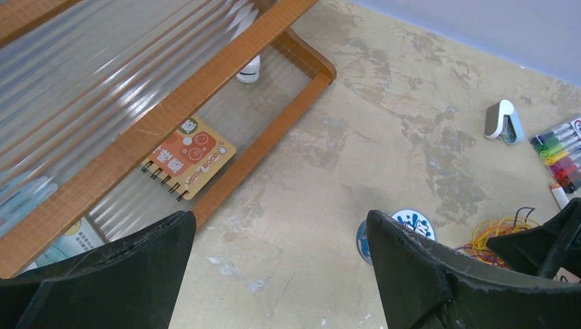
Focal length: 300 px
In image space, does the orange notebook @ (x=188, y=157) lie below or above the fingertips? Above.
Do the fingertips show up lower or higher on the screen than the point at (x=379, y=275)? Higher.
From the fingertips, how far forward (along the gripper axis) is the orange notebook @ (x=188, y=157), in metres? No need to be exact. 0.15 m.
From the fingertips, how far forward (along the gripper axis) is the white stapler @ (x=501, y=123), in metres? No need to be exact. 0.26 m.
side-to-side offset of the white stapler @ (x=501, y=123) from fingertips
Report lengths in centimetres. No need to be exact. 32 cm to the right.
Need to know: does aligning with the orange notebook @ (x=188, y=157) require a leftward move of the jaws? Yep.
